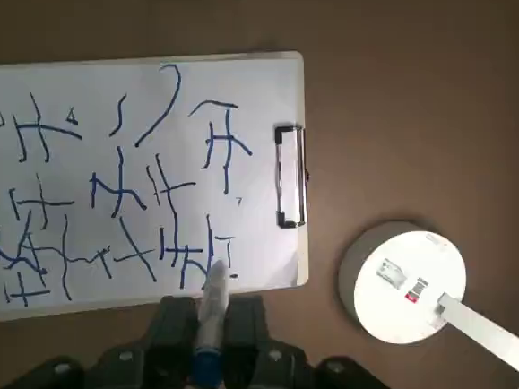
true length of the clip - 97 millimetres
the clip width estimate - 30 millimetres
